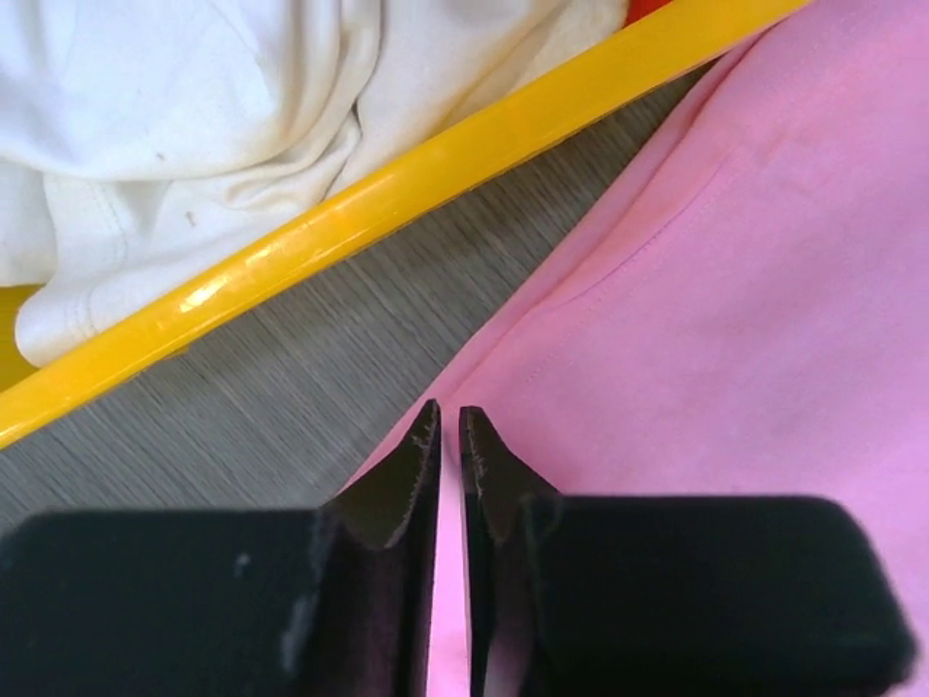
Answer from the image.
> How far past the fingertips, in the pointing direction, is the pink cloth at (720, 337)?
Roughly 3.3 centimeters.
